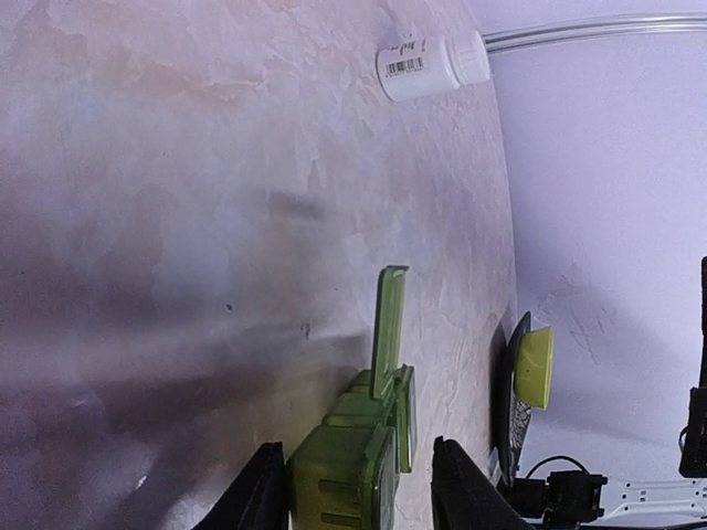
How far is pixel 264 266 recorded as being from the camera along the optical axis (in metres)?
0.121

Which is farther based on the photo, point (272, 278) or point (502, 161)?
point (502, 161)

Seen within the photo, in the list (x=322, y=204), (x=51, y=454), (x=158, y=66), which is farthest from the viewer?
(x=322, y=204)

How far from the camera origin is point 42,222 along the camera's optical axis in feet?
0.204

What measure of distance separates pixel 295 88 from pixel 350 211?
57mm

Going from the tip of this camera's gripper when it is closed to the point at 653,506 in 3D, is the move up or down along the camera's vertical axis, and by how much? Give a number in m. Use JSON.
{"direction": "down", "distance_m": 0.274}

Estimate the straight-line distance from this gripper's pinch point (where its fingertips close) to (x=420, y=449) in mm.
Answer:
150

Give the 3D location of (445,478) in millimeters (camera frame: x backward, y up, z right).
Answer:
(-82, -51, 22)

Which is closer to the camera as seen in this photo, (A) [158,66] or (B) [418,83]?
(A) [158,66]

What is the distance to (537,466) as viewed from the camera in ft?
2.131

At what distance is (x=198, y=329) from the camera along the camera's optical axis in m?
0.097

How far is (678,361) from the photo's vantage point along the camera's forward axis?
527mm

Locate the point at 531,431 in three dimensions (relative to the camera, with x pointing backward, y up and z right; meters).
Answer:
(-0.681, -0.331, 0.355)

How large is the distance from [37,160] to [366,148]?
0.145 meters

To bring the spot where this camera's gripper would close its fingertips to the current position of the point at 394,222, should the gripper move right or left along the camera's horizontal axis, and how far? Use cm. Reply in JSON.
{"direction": "right", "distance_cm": 2.0}

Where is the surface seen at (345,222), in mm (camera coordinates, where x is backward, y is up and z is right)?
(-163, 18, -4)

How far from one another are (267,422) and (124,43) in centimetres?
11.8

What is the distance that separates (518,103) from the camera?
654mm

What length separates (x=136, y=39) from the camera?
0.260 feet

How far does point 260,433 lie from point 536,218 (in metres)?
0.662

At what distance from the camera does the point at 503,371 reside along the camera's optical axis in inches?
16.15

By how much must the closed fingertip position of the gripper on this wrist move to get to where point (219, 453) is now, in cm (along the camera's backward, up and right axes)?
(-0.4, -0.3, -4.0)

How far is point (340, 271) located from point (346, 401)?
0.052 m

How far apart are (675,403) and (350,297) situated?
29.65 inches

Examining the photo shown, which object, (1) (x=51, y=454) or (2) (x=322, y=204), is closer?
(1) (x=51, y=454)

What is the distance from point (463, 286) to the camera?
12.37 inches

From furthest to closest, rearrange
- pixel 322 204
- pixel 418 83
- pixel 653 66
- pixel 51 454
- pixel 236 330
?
pixel 653 66 → pixel 418 83 → pixel 322 204 → pixel 236 330 → pixel 51 454
